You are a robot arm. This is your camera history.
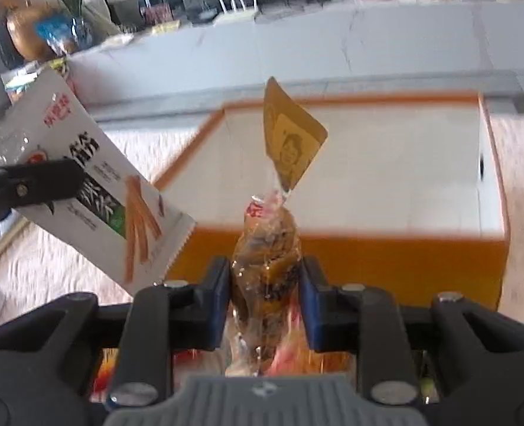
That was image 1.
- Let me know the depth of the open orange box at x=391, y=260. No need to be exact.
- 1 foot
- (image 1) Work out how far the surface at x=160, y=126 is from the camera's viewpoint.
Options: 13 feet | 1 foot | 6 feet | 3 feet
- 6 feet
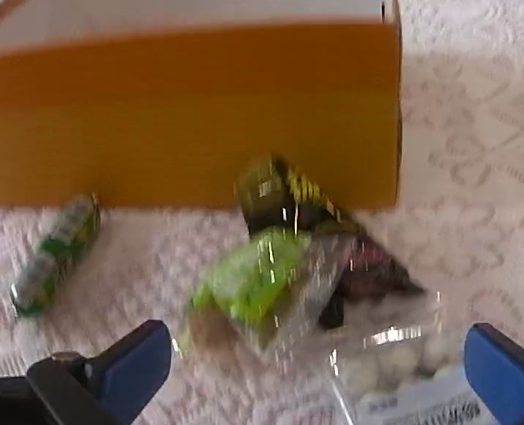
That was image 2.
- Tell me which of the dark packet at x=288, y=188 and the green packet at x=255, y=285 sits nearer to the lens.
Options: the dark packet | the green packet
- the green packet
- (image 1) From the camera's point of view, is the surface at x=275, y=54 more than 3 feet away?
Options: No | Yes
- Yes
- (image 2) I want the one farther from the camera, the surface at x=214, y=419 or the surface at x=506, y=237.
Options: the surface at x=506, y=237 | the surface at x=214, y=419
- the surface at x=506, y=237
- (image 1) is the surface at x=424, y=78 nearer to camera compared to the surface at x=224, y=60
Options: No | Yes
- Yes
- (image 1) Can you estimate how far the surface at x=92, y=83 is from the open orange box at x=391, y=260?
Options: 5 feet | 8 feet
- 8 feet
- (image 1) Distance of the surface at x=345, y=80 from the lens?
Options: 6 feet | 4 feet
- 6 feet
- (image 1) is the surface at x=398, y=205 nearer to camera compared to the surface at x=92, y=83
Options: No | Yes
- Yes
